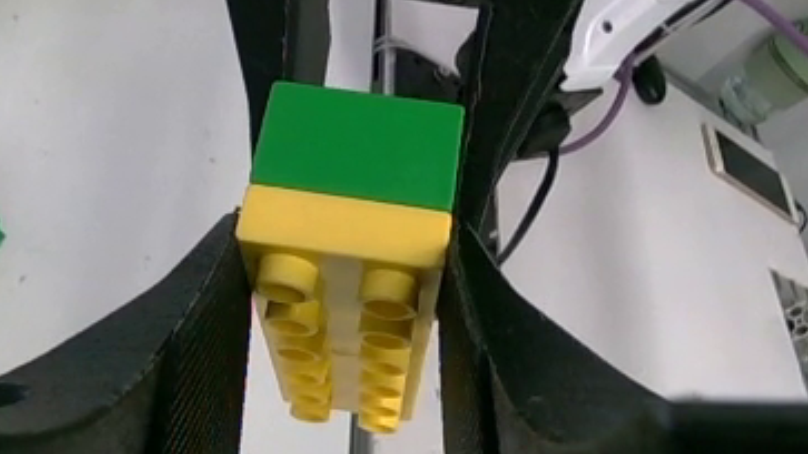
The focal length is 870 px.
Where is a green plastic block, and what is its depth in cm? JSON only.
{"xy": [348, 145], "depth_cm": 13.6}
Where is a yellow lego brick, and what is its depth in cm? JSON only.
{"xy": [343, 270], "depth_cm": 13.2}
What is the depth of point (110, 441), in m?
0.068
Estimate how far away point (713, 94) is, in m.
1.088
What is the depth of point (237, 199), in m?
0.530
